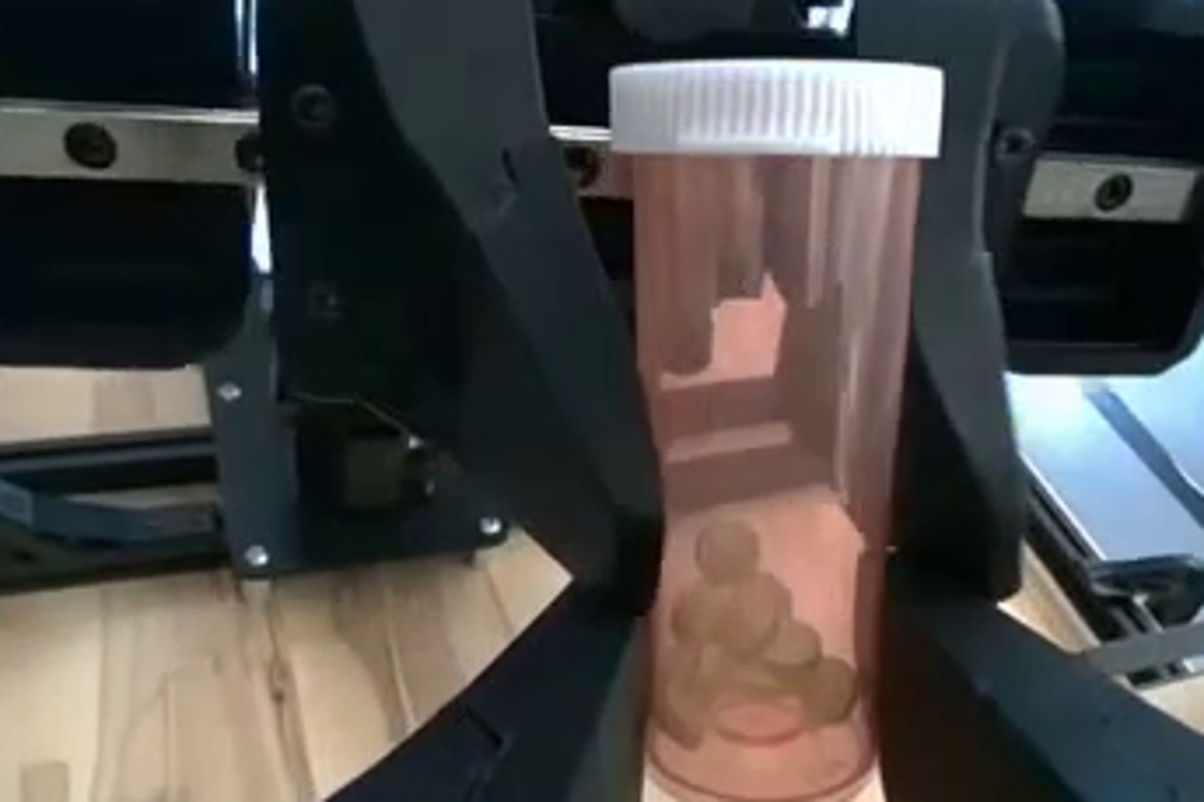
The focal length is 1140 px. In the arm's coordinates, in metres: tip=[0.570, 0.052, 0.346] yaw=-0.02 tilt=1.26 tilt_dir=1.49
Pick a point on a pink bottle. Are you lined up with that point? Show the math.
Pink bottle: at (757, 443)
Spot straight below the gripper: (763, 603)
Error right in the image ≈ -0.006 m
Error up in the image ≈ -0.003 m
Image right, in the arm's axes = (cos(yaw), sin(yaw)) = (cos(-0.02), sin(-0.02)) = (1.000, -0.020)
Image up, in the arm's axes = (-sin(yaw), cos(yaw)) = (0.020, 1.000)
Move = error right * image right + error up * image up = -0.006 * (1.000, -0.020) + (-0.003) * (0.020, 1.000) = (-0.006, -0.003) m
Target = tip + move = (0.570, 0.052) + (-0.006, -0.003) = (0.564, 0.049) m
Length of the move = sqrt((-0.006)^2 + (-0.003)^2) = 0.007 m
Lined up (within 0.02 m)? 0.007 < 0.02, so yes
